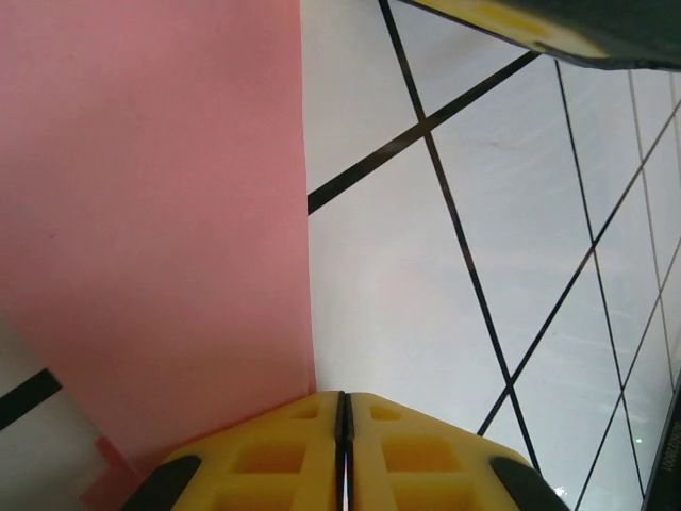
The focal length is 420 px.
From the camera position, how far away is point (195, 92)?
0.075 m

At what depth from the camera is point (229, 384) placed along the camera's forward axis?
0.081 metres

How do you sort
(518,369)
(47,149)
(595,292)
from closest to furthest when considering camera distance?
(47,149) < (518,369) < (595,292)

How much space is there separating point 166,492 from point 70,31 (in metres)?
0.068

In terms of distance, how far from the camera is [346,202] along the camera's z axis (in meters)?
0.101

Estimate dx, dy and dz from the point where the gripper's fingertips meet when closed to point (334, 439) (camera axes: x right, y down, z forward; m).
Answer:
(-0.002, -0.004, -0.025)

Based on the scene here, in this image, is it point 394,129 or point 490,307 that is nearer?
point 394,129

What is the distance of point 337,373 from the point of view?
0.328ft

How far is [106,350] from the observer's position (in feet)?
0.221

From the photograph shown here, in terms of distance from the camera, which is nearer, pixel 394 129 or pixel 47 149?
pixel 47 149

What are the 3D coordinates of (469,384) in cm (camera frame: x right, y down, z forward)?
(4.3, 4.2, 13.8)

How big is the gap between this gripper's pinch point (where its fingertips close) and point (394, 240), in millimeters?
45

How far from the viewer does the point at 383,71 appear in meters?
0.108

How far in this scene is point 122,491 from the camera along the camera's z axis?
0.228 ft

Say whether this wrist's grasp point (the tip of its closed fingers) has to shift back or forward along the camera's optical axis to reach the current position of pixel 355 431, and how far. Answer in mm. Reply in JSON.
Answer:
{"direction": "back", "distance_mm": 23}

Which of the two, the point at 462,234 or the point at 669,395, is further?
the point at 669,395

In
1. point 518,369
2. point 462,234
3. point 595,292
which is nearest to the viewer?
point 462,234

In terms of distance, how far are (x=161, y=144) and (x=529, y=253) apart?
141 mm

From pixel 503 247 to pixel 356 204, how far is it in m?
0.073

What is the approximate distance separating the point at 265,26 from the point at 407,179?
2.05 inches

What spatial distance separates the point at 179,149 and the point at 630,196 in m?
0.268

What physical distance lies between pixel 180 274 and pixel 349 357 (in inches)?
1.83

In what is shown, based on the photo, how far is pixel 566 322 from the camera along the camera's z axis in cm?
19.0

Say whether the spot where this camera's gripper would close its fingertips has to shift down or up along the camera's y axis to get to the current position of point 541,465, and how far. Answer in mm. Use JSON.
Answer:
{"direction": "down", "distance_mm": 53}

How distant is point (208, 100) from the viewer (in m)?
0.077

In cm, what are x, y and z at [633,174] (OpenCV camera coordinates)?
(17.9, -5.1, 25.3)

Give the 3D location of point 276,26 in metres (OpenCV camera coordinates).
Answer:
(-0.013, -0.048, 0.086)
